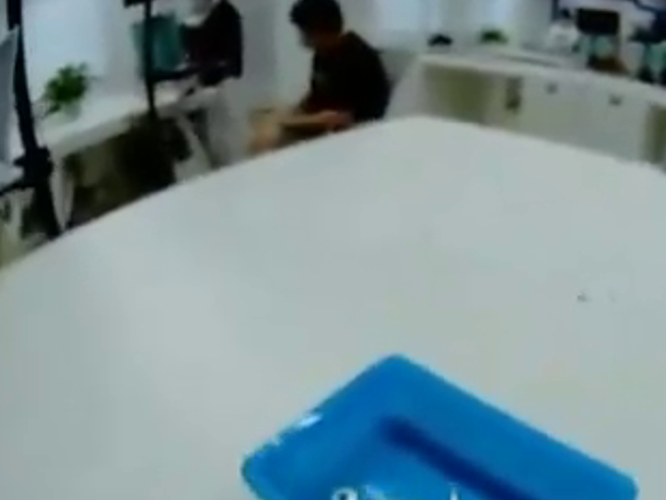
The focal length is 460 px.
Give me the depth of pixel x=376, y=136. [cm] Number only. 96.8
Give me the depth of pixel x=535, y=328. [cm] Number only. 36.5
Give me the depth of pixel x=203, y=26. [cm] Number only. 226.8
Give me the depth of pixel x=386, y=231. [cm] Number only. 55.7
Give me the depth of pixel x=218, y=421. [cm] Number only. 31.3
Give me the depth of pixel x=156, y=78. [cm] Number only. 164.6
